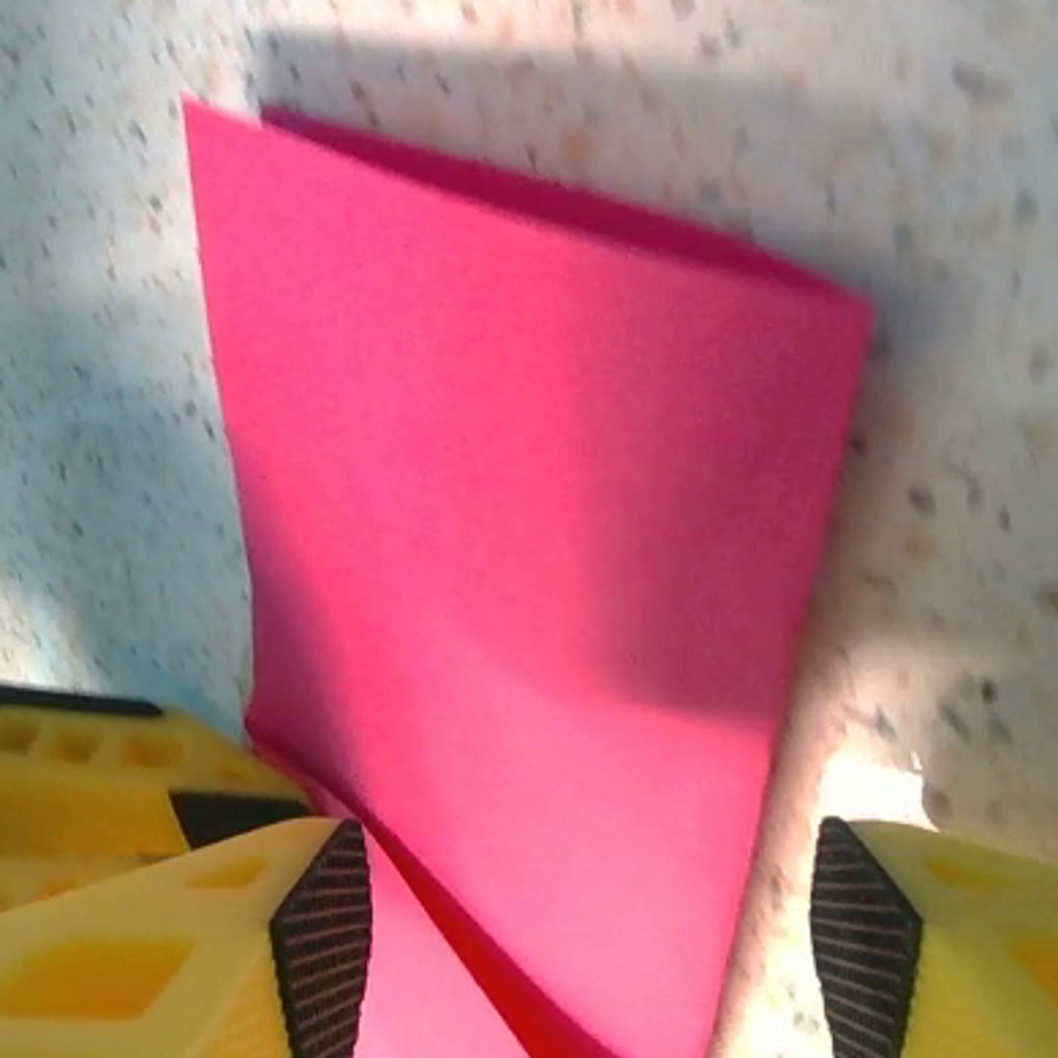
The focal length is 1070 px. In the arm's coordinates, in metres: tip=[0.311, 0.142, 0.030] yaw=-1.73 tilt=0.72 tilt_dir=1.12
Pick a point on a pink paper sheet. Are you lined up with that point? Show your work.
Pink paper sheet: at (537, 417)
Going straight down, the gripper lands at: (720, 774)
Gap right in the picture ≈ -0.021 m
Gap up in the picture ≈ 0.034 m
Picture right, in the arm's axes = (cos(yaw), sin(yaw)) = (cos(-1.73), sin(-1.73)) = (-0.159, -0.987)
Picture up, in the arm's axes = (-sin(yaw), cos(yaw)) = (0.987, -0.159)
Move = gap right × picture right + gap up × picture up = -0.021 × (-0.159, -0.987) + 0.034 × (0.987, -0.159) = (0.037, 0.015) m
Target = tip + move = (0.311, 0.142) + (0.037, 0.015) = (0.348, 0.157) m
Length of the move = √(0.037² + 0.015²) = 0.040 m
Lined up (within 0.02 m)? 0.040 ≥ 0.02, so no
